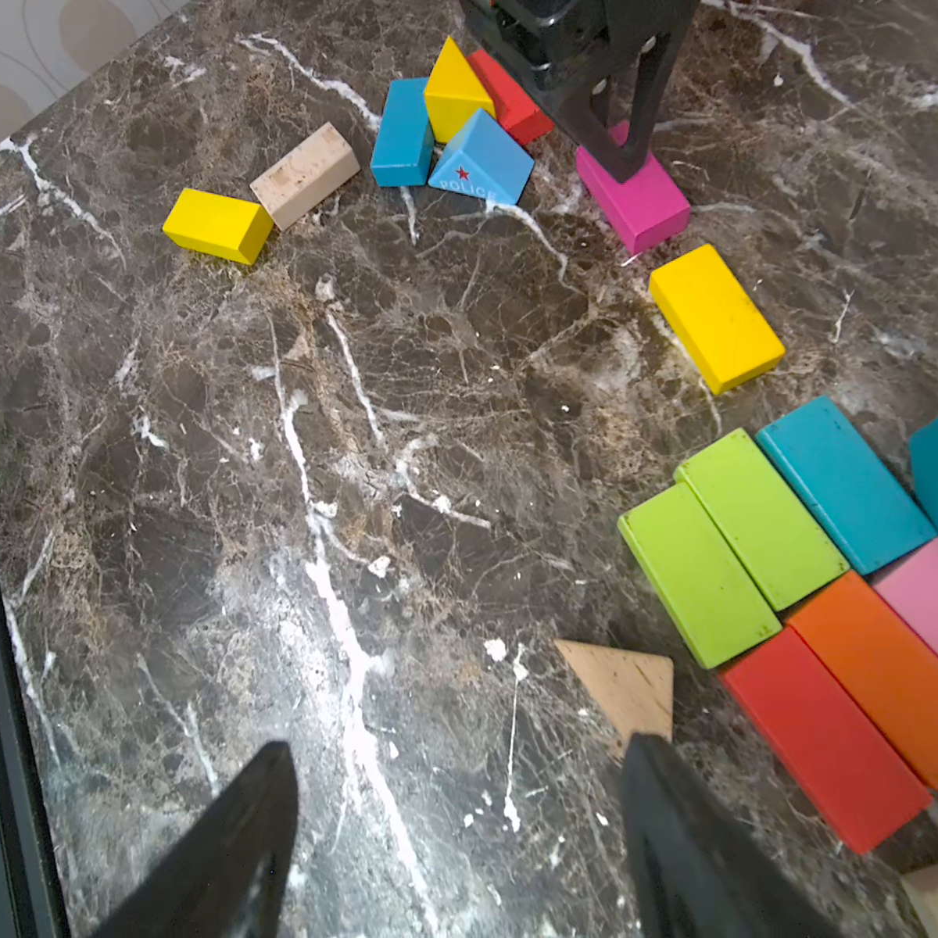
The lateral offset of the yellow wedge at <451, 88> from the gripper fingertips is 0.9 cm to the left.
To be level with the yellow wedge at <451, 88>, the gripper must still advance 26.8 cm.
To bring the tool in line with the bare-wood wedge at <625, 682>, nudge it right.
I need to move sideways to line up with the blue wedge at <480, 161>, and the move is 0.7 cm to the right.
The sideways and vertical offset from the gripper's axis to the wood brick at <306, 175> is 9.2 cm to the left and 9.2 cm up.
From the end effector fingertips to the yellow brick at <219, 226> it is 31.2 cm.
Depth-wise, along the approach, the bare-wood wedge at <625, 682> lies in front of the fingers by 6.8 cm.
